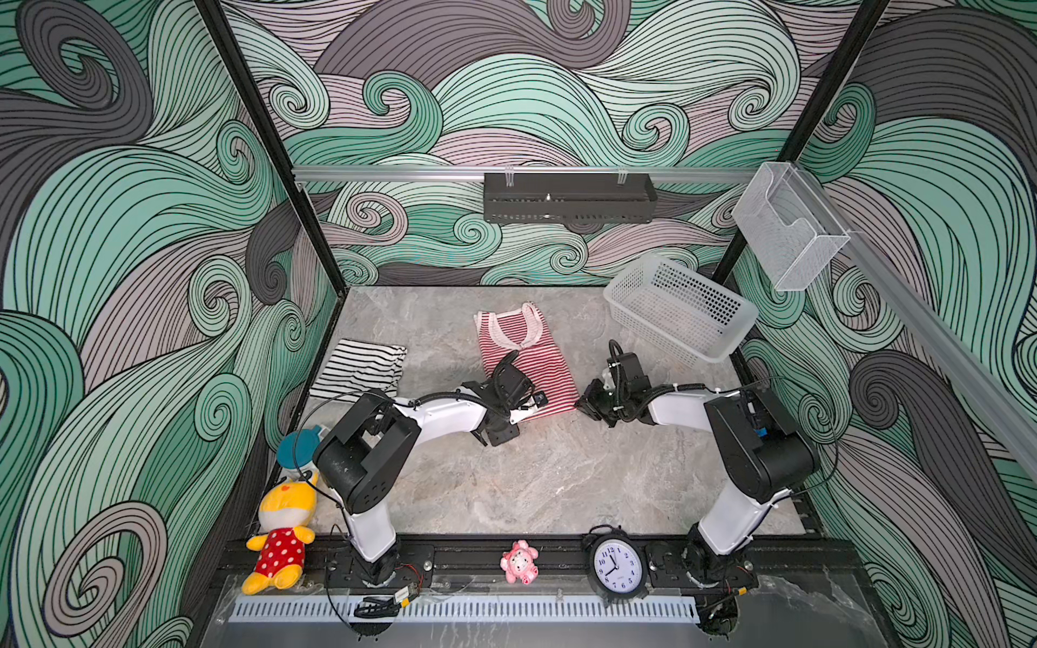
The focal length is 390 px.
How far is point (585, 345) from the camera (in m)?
1.10
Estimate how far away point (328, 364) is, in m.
1.03
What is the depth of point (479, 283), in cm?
127.0
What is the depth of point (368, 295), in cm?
122.0
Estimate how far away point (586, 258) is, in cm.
120.5
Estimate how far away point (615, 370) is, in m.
0.79
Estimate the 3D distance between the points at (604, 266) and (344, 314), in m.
0.80
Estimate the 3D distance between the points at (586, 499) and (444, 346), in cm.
53.0
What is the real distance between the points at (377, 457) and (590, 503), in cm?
53.7
